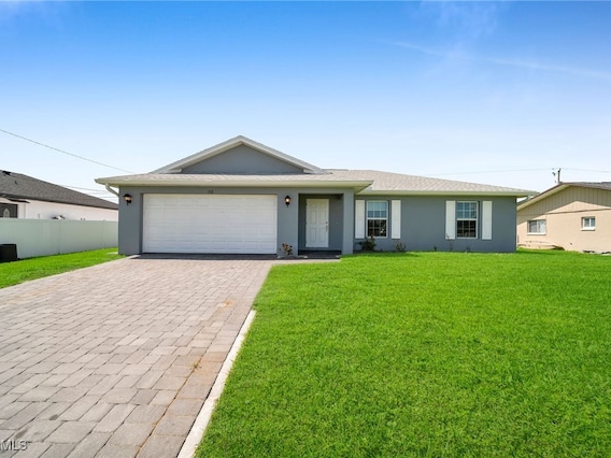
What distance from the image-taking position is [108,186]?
12.1 meters

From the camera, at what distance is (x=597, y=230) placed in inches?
749

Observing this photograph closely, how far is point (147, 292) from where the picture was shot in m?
6.54

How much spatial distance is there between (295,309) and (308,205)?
9.41 m

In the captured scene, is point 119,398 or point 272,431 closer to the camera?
point 272,431

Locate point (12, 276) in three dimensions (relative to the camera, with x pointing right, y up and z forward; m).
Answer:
(-7.71, -1.26, 8.08)

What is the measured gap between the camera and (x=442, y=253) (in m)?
13.0

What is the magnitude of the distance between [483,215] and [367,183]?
670cm

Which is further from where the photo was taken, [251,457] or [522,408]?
[522,408]

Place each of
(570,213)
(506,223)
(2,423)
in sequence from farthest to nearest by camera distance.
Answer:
(570,213) > (506,223) > (2,423)

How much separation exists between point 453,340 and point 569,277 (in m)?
5.69

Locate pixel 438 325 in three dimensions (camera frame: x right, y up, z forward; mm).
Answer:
(1789, -1298, 4306)

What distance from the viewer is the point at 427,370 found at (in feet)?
10.3

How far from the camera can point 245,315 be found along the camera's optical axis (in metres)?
5.05

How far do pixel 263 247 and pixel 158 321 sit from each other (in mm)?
7589

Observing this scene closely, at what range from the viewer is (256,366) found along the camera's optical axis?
126 inches

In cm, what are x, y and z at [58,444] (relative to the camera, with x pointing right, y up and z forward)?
(-172, -150, 215)

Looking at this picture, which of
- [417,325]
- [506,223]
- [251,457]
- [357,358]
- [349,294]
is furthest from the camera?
[506,223]

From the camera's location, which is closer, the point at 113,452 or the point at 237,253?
the point at 113,452

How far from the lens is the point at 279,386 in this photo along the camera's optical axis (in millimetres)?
2831

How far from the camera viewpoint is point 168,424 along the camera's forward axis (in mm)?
2394

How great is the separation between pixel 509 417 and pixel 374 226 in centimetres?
1208

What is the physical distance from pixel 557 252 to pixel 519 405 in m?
18.9
